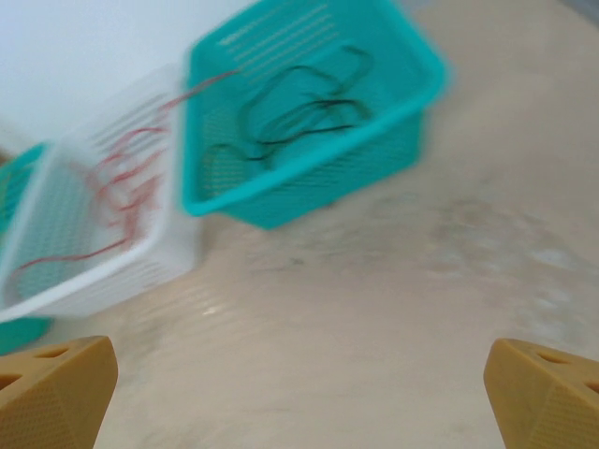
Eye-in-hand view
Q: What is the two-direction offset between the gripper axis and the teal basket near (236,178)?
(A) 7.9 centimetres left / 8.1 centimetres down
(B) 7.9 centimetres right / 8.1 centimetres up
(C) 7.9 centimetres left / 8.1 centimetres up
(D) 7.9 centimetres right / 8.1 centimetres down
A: A
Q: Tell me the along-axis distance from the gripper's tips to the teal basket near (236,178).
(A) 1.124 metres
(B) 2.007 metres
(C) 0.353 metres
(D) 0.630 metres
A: C
